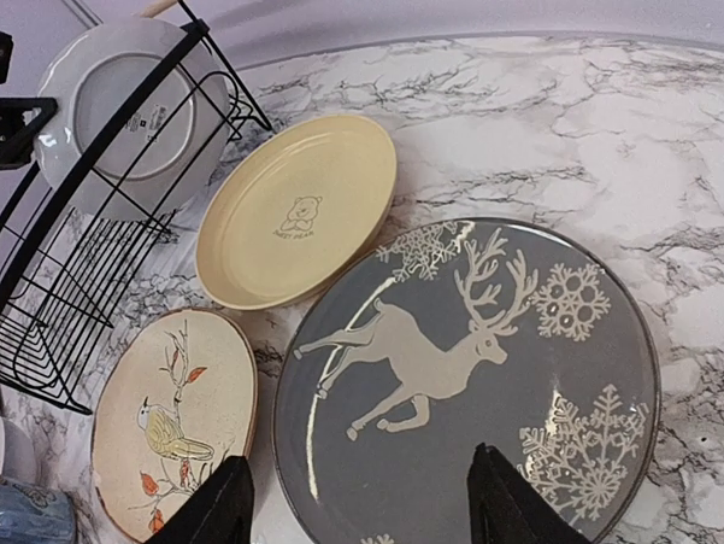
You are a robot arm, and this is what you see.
| estimated depth of the spot at column 111, row 396 | 32 cm. |
| estimated depth of the spot at column 567, row 314 | 20 cm. |
| estimated depth of the spot at column 337, row 251 | 31 cm. |
| estimated depth of the spot at column 612, row 215 | 23 cm. |
| estimated depth of the spot at column 451, row 498 | 18 cm. |
| estimated depth of the spot at column 465, row 506 | 18 cm. |
| depth at the spot at column 353, row 431 | 23 cm. |
| the spot at column 353, row 431–the spot at column 465, row 506 distance | 8 cm. |
